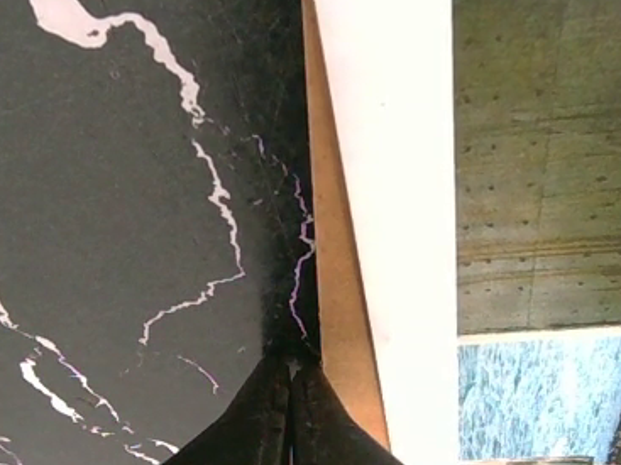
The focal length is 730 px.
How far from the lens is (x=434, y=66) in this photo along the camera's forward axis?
0.296ft

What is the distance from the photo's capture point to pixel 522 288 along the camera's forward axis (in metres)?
0.12

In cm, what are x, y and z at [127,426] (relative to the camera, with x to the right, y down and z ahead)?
(-4.3, 4.6, 17.0)

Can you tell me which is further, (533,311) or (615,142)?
(533,311)

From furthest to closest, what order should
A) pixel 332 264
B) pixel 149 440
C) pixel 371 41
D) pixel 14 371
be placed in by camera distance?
pixel 149 440
pixel 14 371
pixel 332 264
pixel 371 41

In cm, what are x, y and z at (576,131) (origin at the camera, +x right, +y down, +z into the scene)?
(3.4, -1.3, 9.6)

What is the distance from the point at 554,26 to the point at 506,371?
0.231ft

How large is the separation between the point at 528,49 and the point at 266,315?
0.220 feet

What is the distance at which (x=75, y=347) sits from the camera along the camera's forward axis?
0.477 ft

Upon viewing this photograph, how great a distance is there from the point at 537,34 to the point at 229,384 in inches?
3.78

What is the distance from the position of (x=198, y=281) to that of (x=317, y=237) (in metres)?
0.03

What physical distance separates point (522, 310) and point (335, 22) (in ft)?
0.20

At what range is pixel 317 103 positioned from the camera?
9.5cm

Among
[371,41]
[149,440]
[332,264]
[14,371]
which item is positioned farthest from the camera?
[149,440]

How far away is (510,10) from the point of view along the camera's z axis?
0.09 meters

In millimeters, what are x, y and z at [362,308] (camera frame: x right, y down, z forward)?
(9, 13, 123)

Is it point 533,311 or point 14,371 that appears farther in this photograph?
point 14,371

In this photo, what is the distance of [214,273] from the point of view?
12.5 cm

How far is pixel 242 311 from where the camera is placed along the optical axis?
13.3cm

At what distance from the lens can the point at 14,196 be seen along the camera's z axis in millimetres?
114

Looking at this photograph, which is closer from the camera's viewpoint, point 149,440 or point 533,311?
point 533,311

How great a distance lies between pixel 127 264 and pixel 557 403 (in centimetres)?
8.6

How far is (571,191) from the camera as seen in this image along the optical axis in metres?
0.10
